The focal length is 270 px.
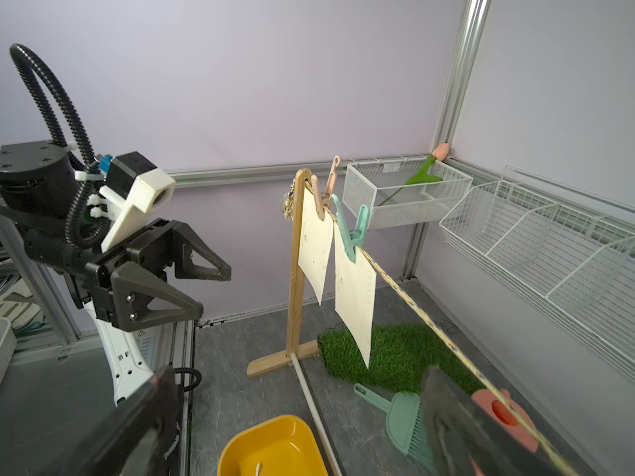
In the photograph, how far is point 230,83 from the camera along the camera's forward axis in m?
0.53

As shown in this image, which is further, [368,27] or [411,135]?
[411,135]

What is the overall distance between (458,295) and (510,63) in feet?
1.76

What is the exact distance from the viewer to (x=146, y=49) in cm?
45.3

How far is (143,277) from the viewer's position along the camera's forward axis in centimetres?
20.9

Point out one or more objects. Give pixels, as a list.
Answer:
- string [408, 296]

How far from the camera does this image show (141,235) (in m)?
0.23

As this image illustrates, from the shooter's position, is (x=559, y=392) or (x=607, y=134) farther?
(x=559, y=392)

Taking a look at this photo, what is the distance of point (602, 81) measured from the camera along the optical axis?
1.520ft

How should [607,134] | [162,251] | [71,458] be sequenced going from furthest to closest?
[607,134]
[162,251]
[71,458]

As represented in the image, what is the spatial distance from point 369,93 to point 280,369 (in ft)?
2.12

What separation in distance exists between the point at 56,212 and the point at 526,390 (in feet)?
2.88

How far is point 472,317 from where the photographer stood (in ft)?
2.51

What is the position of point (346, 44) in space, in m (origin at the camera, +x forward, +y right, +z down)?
(0.574, 0.059, -0.392)

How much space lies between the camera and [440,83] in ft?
2.29

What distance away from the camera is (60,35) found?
40.3 cm

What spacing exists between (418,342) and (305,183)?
49.8 cm

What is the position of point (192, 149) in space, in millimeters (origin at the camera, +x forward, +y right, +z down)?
(555, -273, -181)
